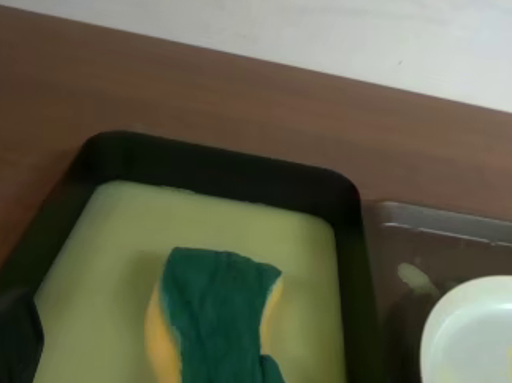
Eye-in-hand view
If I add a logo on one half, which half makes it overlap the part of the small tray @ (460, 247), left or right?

right

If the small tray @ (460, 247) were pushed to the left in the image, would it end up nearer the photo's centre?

yes

